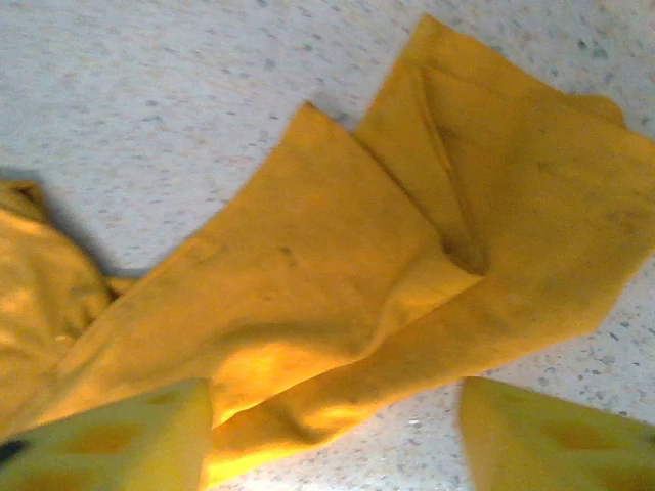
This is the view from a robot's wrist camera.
Do you need to move left to be aligned with the yellow cloth at 392,260? True or false?
false

